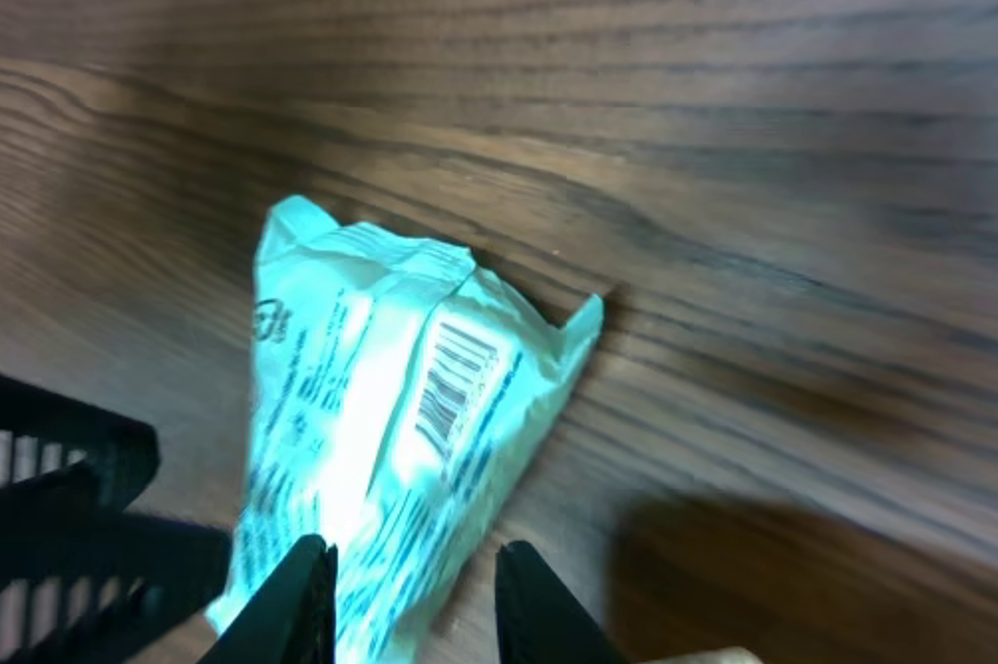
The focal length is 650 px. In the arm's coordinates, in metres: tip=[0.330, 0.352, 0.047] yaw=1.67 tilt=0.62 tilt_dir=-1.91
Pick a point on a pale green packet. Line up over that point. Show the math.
Pale green packet: pixel (414, 368)
Spot straight below the gripper: (568, 462)
Error right in the picture: about -0.020 m
Error up in the picture: about 0.023 m
Picture right, in the arm's axes = (cos(yaw), sin(yaw)) = (cos(1.67), sin(1.67)) = (-0.099, 0.995)
Picture up, in the arm's axes = (-sin(yaw), cos(yaw)) = (-0.995, -0.099)
Move = error right * picture right + error up * picture up = -0.020 * (-0.099, 0.995) + 0.023 * (-0.995, -0.099) = (-0.021, -0.022) m
Goal = tip + move = (0.330, 0.352) + (-0.021, -0.022) = (0.309, 0.330) m
Distance to move = sqrt((-0.021)^2 + (-0.022)^2) = 0.030 m
Lined up already (within 0.02 m)? 0.030 >= 0.02, so no
